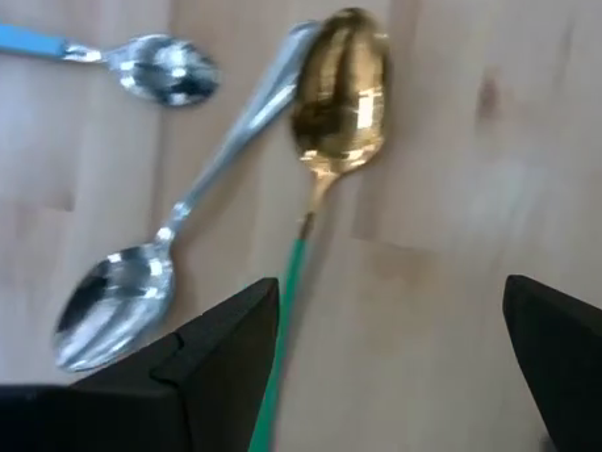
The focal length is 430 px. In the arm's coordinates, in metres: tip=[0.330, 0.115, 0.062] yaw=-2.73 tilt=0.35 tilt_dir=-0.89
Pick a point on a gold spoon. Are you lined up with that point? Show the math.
Gold spoon: at (339, 116)
Going straight down, the gripper lands at: (395, 261)
Gap right in the image ≈ -0.021 m
Gap up in the image ≈ 0.059 m
Image right, in the arm's axes = (cos(yaw), sin(yaw)) = (cos(-2.73), sin(-2.73)) = (-0.916, -0.400)
Image up, in the arm's axes = (-sin(yaw), cos(yaw)) = (0.400, -0.916)
Move = gap right * image right + gap up * image up = -0.021 * (-0.916, -0.400) + 0.059 * (0.400, -0.916) = (0.043, -0.046) m
New position = tip + move = (0.330, 0.115) + (0.043, -0.046) = (0.373, 0.069) m
Length of the move = sqrt(0.043^2 + (-0.046)^2) = 0.063 m
Lined up (within 0.02 m)? 0.063 >= 0.02, so no
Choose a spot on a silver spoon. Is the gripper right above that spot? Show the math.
Silver spoon: at (117, 306)
Going straight down, the gripper lands at: (395, 261)
Gap right in the image ≈ -0.118 m
Gap up in the image ≈ -0.018 m
Image right, in the arm's axes = (cos(yaw), sin(yaw)) = (cos(-2.73), sin(-2.73)) = (-0.916, -0.400)
Image up, in the arm's axes = (-sin(yaw), cos(yaw)) = (0.400, -0.916)
Move = gap right * image right + gap up * image up = -0.118 * (-0.916, -0.400) + (-0.018) * (0.400, -0.916) = (0.101, 0.064) m
New position = tip + move = (0.330, 0.115) + (0.101, 0.064) = (0.431, 0.179) m
Length of the move = sqrt(0.101^2 + 0.064^2) = 0.120 m
Lined up (within 0.02 m)? 0.120 >= 0.02, so no
